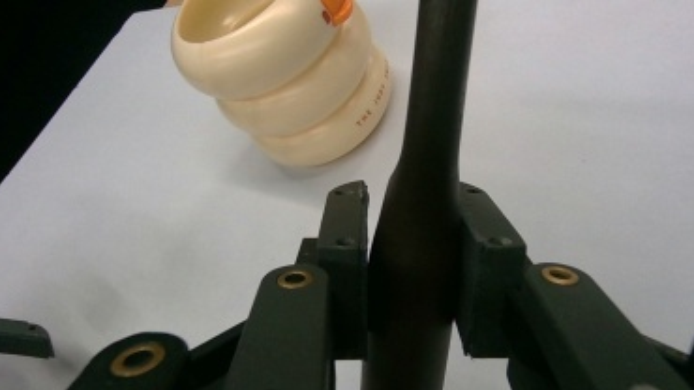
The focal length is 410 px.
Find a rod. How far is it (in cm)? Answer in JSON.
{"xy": [415, 255], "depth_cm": 8.6}
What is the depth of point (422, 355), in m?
0.093
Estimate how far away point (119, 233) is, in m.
0.319
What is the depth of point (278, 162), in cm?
26.8
